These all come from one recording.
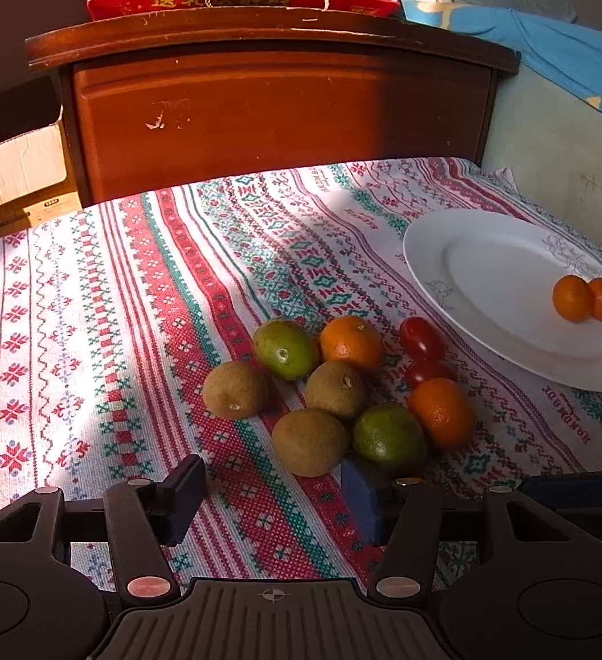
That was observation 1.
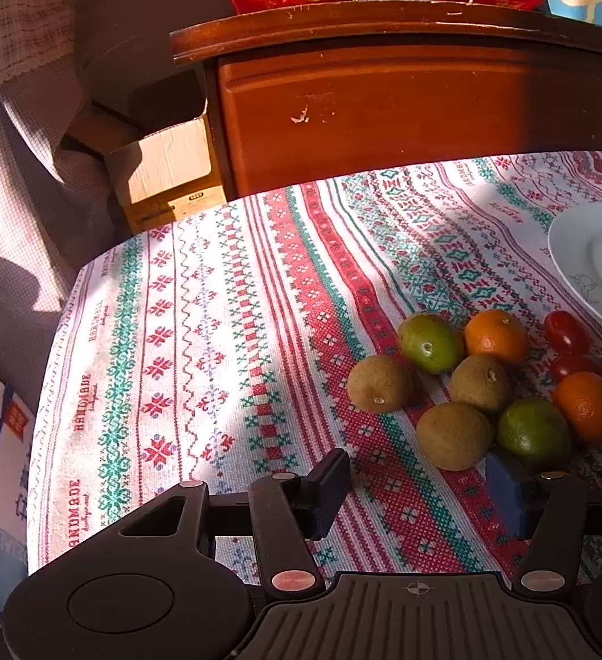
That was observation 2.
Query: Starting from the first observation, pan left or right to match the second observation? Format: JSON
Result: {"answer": "left"}
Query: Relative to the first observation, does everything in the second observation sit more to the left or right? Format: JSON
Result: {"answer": "right"}
